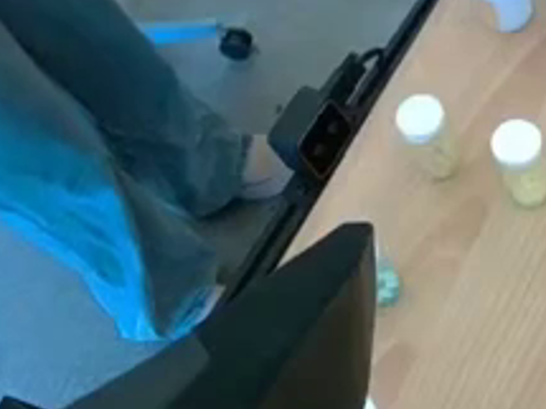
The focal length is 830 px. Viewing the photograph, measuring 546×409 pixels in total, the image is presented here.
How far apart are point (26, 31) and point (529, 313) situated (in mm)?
834

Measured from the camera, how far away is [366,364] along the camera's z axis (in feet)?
0.32

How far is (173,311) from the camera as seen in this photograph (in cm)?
142.6

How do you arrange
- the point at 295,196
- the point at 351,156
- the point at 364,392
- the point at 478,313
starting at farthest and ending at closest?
the point at 295,196
the point at 351,156
the point at 478,313
the point at 364,392

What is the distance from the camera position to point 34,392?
1653 mm

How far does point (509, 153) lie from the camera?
41.3cm

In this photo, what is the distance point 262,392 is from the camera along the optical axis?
2.64 inches

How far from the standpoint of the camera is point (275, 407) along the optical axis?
0.07m

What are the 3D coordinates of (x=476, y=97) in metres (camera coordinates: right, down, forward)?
(0.128, -0.067, 0.505)

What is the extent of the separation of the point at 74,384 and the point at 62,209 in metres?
0.57

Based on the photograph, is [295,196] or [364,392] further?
[295,196]

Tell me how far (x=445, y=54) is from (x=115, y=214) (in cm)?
75.9

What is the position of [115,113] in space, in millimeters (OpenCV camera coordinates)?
(-224, -139, 1293)

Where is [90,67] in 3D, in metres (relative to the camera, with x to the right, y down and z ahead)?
(-0.241, -0.190, 1.194)

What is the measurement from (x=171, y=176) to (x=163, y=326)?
247 mm

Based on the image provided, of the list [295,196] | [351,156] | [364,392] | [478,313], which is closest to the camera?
[364,392]

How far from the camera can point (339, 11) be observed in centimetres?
181.0

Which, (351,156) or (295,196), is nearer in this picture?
(351,156)

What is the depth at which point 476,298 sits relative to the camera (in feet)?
1.49

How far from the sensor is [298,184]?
1.862 feet

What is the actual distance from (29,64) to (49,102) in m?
0.05

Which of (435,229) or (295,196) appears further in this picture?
(295,196)

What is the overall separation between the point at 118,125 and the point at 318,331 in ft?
4.16
